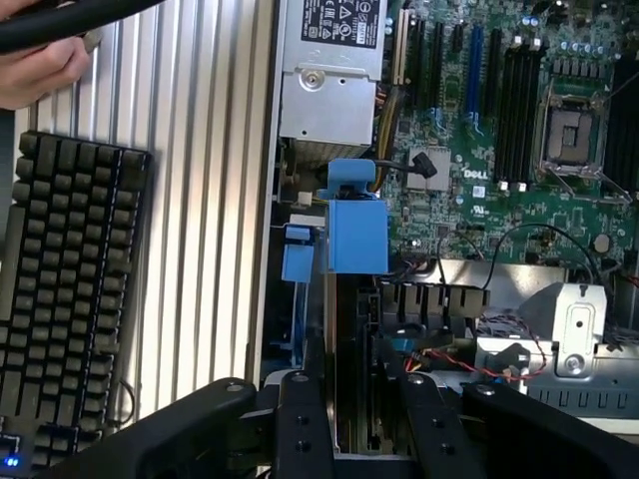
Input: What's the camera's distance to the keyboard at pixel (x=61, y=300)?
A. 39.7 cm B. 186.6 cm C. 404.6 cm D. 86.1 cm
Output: A
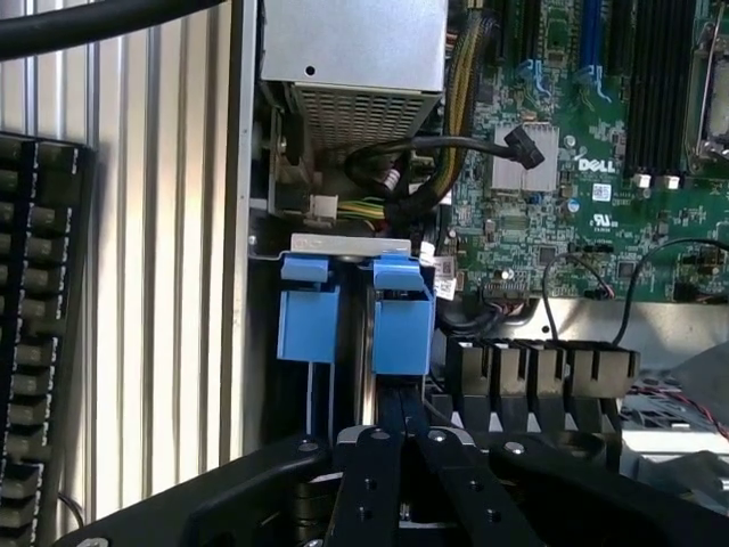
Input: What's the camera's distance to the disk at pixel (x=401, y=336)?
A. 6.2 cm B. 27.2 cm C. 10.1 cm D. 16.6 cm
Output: D
